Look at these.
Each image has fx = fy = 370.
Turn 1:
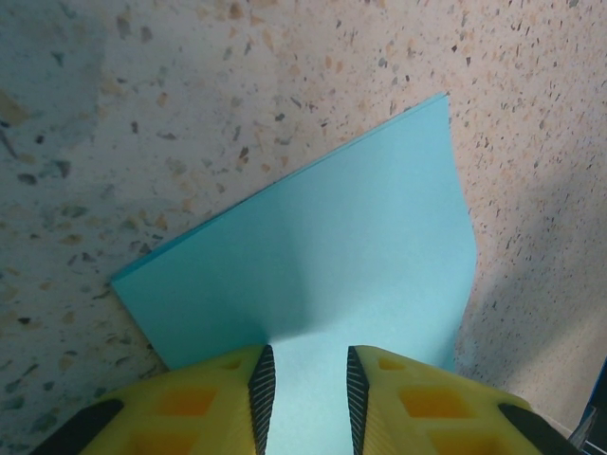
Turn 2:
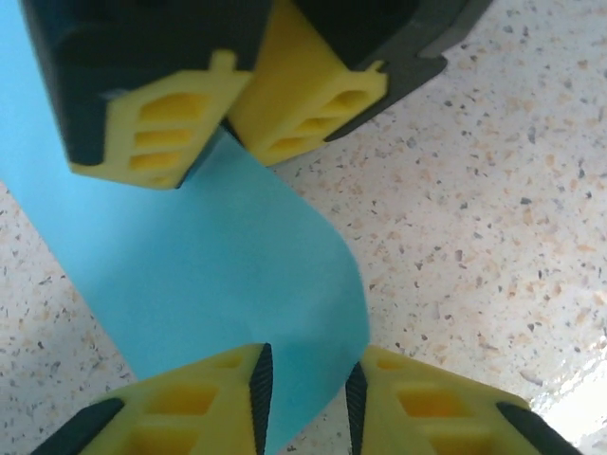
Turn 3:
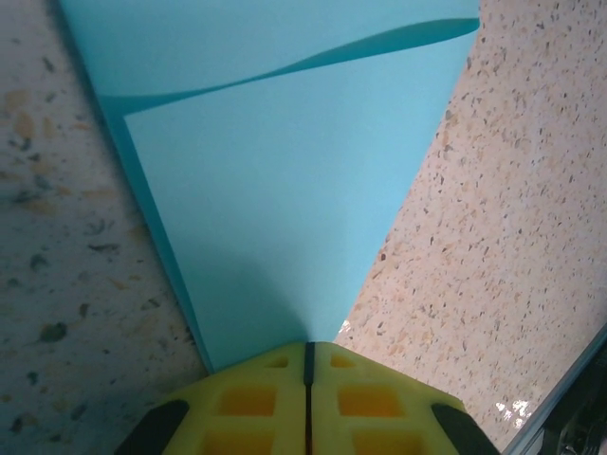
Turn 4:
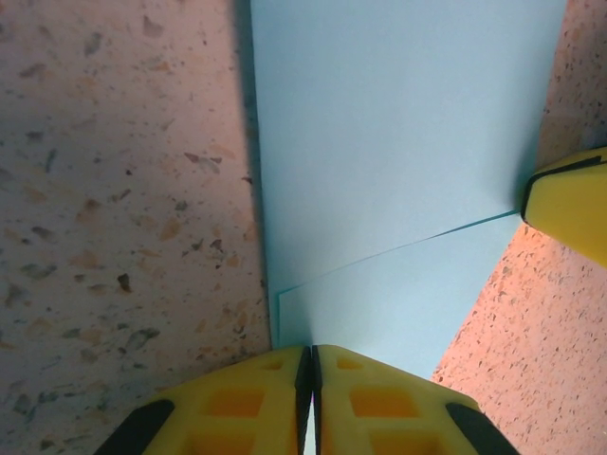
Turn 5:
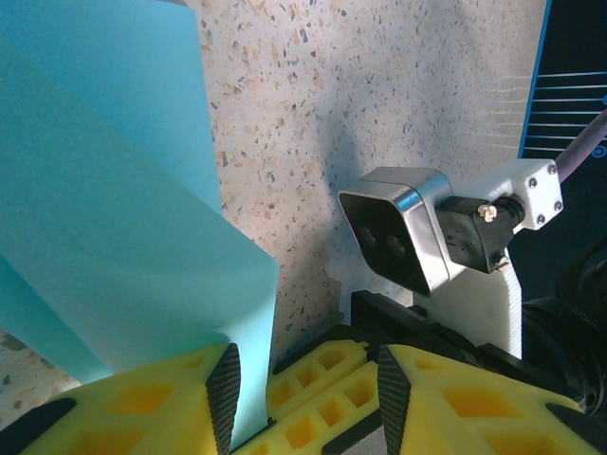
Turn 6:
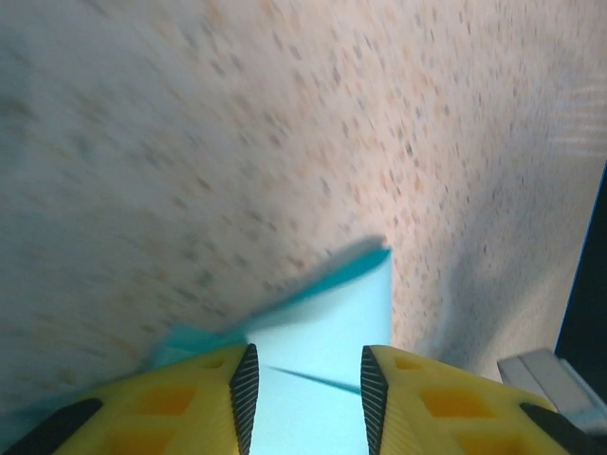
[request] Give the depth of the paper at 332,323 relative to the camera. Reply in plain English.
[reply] Looks like 12 centimetres.
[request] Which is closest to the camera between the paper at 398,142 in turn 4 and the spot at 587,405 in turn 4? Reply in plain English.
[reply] That would be the paper at 398,142 in turn 4.
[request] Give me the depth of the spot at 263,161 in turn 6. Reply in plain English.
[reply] Roughly 9 centimetres from the viewpoint.
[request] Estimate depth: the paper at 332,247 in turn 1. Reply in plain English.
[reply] That's 10 centimetres.
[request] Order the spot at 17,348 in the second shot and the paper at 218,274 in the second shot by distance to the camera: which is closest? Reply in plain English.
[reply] The paper at 218,274 in the second shot is closest.
